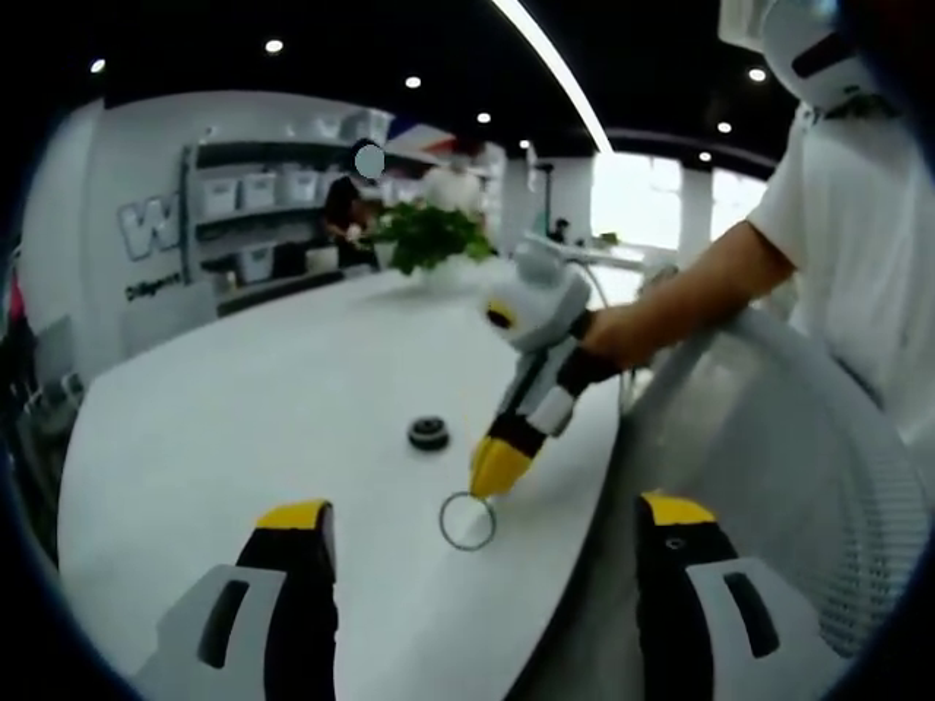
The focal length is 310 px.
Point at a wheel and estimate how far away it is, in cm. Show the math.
Position in the image: (427, 433)
Edges: (408, 433), (447, 433)
Apparent size = 447 - 408 = 39 px
Actual size ≈ 4.0 cm
Distance = focal length * actual size / apparent size = 310 * 4.0 / 39 = 31.8 cm
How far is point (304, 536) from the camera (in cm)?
7.4
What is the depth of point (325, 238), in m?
2.624
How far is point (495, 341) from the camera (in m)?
0.591
